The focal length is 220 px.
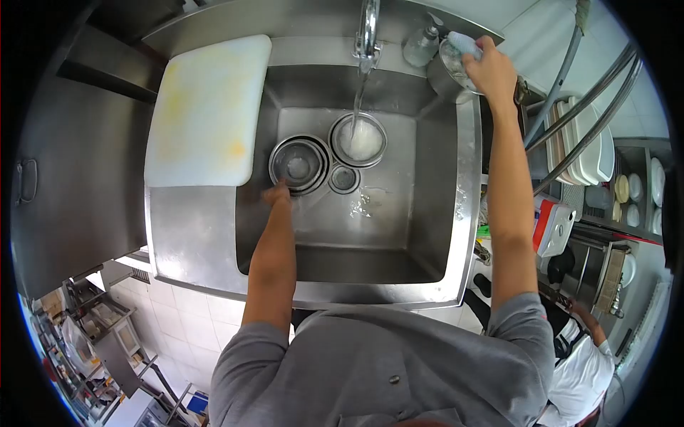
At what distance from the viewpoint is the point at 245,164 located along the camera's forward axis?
42.1 centimetres

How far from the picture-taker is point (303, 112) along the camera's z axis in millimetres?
717

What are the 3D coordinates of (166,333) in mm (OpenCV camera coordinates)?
(-1922, 1227, 1478)

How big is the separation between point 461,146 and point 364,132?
33.7 centimetres

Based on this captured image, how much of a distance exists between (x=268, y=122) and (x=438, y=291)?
70.3 centimetres

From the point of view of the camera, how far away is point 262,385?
0.161 meters

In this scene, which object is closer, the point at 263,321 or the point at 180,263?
the point at 263,321

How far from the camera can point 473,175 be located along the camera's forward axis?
47.0 centimetres

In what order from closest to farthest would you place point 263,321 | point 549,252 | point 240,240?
point 263,321 → point 240,240 → point 549,252

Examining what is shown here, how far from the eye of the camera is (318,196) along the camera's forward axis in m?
0.768

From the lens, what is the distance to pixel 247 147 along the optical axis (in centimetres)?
41.4

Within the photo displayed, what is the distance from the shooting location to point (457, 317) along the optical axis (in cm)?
141.4

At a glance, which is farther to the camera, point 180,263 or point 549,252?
point 549,252

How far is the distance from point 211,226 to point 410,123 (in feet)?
2.340

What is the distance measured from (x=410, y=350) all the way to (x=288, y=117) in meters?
0.773

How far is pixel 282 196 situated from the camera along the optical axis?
1.757 feet

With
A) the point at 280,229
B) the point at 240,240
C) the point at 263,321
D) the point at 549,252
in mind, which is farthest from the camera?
the point at 549,252

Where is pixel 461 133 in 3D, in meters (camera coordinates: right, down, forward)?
(0.282, -0.211, 0.451)

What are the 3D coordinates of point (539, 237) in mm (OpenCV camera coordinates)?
(848, 82, 674)

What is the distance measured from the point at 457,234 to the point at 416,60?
1.440ft

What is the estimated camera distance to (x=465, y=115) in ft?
1.460

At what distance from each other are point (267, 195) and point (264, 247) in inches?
8.33
